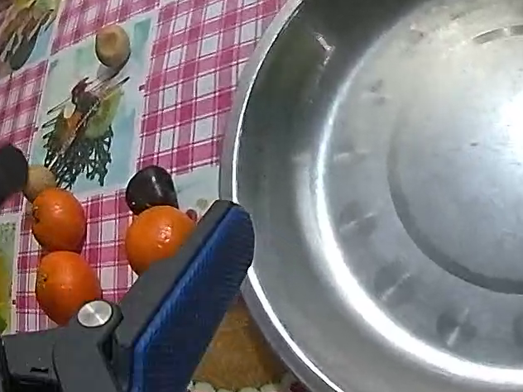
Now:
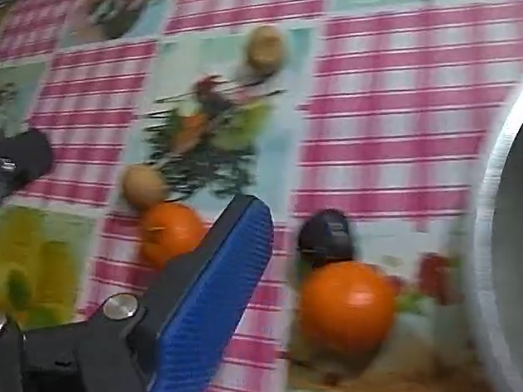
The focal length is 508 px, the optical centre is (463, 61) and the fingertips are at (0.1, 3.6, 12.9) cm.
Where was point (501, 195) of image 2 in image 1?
[254, 126]
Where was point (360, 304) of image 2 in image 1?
[161, 242]
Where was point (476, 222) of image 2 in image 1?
[233, 156]
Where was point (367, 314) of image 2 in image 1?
[168, 250]
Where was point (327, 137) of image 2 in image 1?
[159, 108]
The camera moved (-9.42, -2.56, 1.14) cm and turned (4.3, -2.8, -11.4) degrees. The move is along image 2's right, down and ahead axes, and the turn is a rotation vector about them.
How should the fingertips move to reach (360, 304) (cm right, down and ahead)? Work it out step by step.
Same point in image 1: (161, 242)
Lens distortion: too large to triangulate
Depth ≈ 16.3 cm
Right of the camera ≈ -3.7 cm
Down from the camera ≈ 8.6 cm
From the fingertips = (right, down, depth) − fingertips = (-3.7, 8.6, 16.3) − (0.1, 3.6, 12.9) = (-3.8, 5.0, 3.4) cm
Between the fingers? no
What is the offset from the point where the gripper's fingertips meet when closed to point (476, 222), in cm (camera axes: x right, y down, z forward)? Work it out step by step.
Same point in image 1: (233, 156)
Lens distortion: too large to triangulate
Depth ≈ 17.4 cm
Right of the camera ≈ 0.5 cm
Down from the camera ≈ 5.7 cm
From the fingertips = (right, down, depth) − fingertips = (0.5, 5.7, 17.4) − (0.1, 3.6, 12.9) = (0.4, 2.1, 4.5) cm
Between the fingers? no
